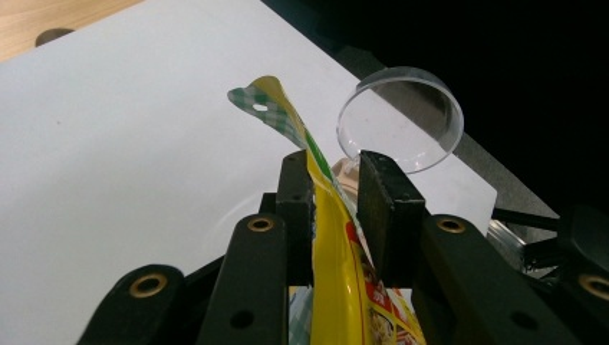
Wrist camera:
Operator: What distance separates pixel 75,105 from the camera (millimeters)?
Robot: It's about 281 mm away.
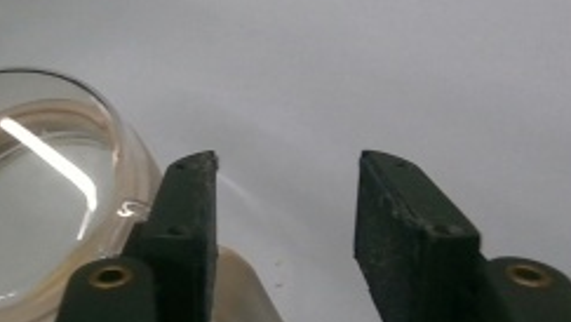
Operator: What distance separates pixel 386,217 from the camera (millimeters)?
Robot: It's about 87 mm away.
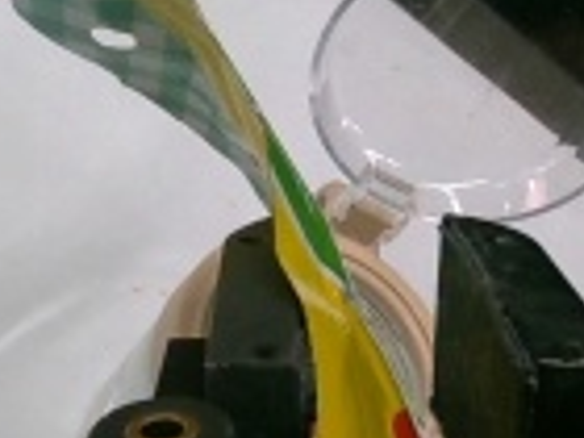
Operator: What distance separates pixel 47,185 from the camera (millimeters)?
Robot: It's about 325 mm away.
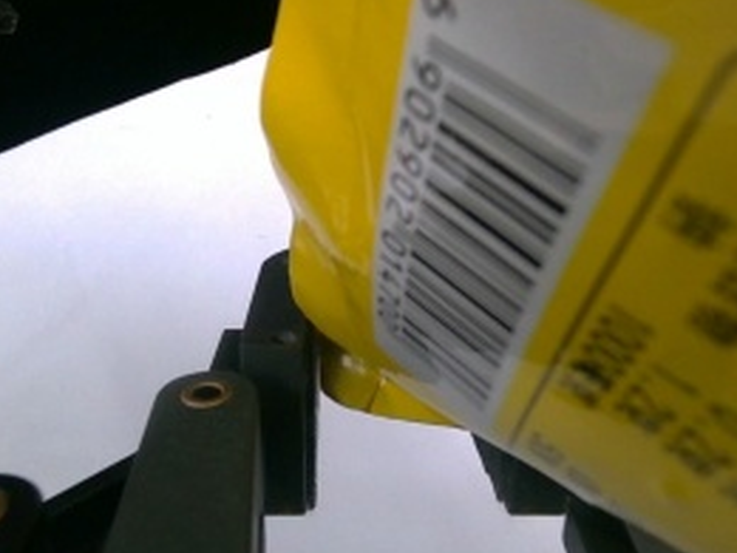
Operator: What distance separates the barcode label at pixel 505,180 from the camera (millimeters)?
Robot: It's about 52 mm away.
